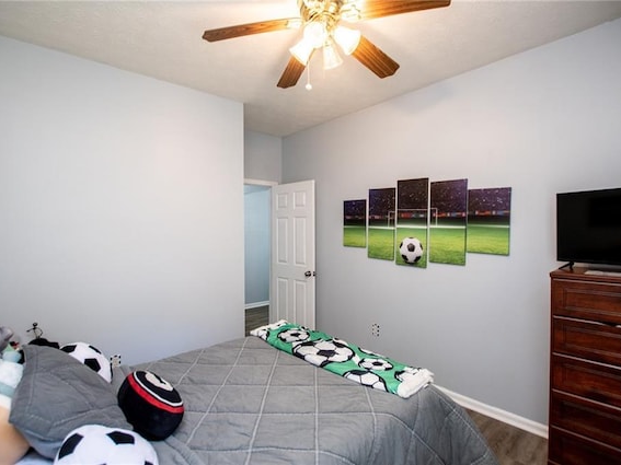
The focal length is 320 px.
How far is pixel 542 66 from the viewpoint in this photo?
87.9 inches

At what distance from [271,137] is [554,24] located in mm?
2949

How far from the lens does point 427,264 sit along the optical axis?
283 cm

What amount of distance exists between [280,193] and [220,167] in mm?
1155

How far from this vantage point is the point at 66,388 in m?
1.11

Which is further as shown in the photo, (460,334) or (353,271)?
(353,271)

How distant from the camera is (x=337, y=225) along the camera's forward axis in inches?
142

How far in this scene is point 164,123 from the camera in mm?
2668

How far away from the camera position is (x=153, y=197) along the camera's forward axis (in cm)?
261

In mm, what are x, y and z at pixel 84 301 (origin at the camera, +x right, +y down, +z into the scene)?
(-1656, 506, 2278)

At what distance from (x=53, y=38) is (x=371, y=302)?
3262mm

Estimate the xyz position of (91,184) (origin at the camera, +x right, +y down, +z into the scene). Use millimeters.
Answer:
(-1628, -357, 2309)

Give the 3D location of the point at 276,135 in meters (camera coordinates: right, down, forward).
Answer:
(-0.45, -1.27, 4.16)

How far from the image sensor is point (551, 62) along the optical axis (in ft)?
7.23

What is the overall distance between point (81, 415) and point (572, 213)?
257 cm

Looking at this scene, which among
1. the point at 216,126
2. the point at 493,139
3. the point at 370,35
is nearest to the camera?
the point at 370,35

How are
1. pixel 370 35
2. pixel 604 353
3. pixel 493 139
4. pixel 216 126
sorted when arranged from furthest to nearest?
pixel 216 126, pixel 493 139, pixel 370 35, pixel 604 353

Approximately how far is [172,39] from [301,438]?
2370mm

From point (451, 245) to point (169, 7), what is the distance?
2.53 m

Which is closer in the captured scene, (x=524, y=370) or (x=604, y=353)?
(x=604, y=353)

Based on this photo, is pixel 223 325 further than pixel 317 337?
Yes

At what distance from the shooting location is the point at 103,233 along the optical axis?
7.74ft

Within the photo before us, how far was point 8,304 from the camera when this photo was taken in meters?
2.00
